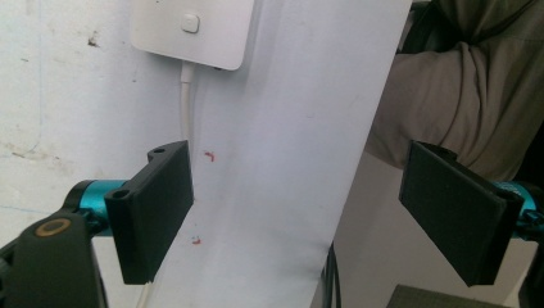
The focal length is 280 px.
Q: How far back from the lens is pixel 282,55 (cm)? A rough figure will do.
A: 25
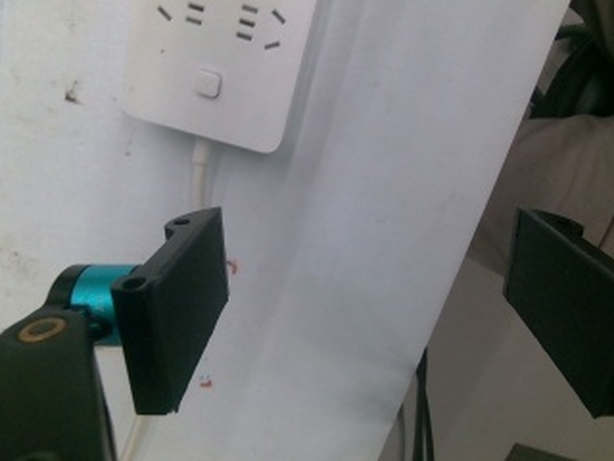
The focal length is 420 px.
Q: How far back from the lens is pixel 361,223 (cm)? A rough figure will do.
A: 27
